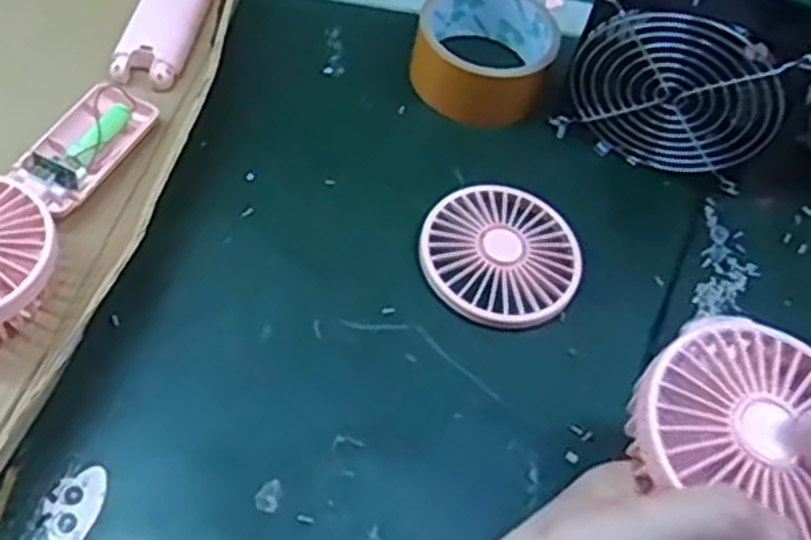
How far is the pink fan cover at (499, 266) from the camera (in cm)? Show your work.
Opposite edges: (417, 256), (583, 257)
Actual size ≈ 9.3 cm
Apparent size = sqrt((583 - 417)^2 + (257 - 256)^2) = 166 px
Focal length ≈ 870 px
Depth = focal length * actual size / apparent size = 870 * 9.3 / 166 = 48.7 cm
